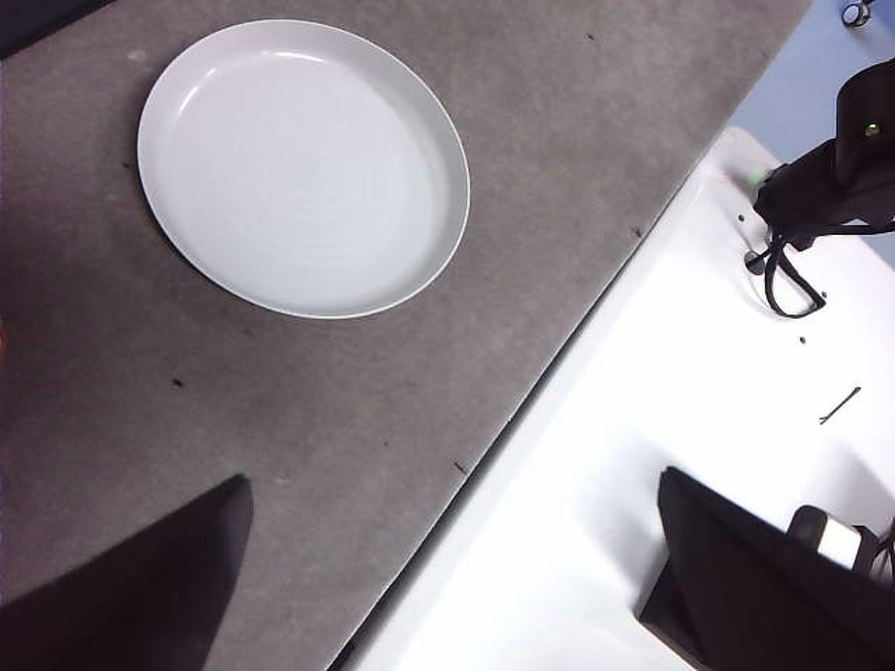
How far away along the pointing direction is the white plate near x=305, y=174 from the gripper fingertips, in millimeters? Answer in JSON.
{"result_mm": 281}
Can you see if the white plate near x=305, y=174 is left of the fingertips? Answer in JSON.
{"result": true}
